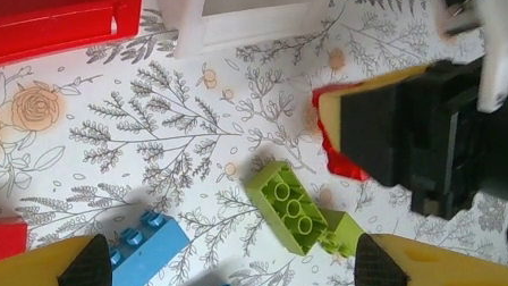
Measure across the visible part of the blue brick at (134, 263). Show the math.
Real span ~ 2.8 cm
Edge pixels: (117, 244), (150, 279)
Span in the image = sqrt((150 - 117)**2 + (279 - 244)**2) = 48 px
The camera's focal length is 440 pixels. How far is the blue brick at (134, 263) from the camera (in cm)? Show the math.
Depth = focal length * real span / span in the image = 440 * 2.8 / 48 = 25.7 cm
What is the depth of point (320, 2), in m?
0.321
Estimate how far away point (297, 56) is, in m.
0.368
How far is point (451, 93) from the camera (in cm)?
21.5
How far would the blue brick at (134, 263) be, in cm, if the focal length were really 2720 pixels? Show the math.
Depth = focal length * real span / span in the image = 2720 * 2.8 / 48 = 158.7 cm
